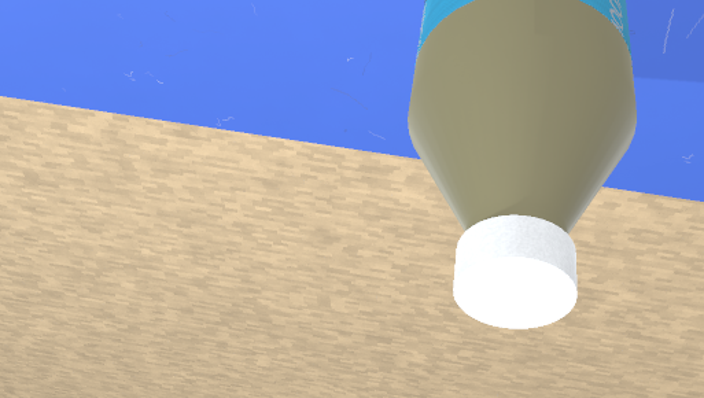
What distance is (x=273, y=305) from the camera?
5.817 feet

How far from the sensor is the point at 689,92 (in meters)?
0.40

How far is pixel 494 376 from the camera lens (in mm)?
1859

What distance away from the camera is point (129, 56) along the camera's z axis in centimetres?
43.3

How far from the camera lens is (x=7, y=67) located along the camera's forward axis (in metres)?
0.45

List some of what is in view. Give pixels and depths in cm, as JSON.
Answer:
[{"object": "bottle", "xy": [522, 99], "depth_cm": 21.6}]

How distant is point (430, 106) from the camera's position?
0.23m
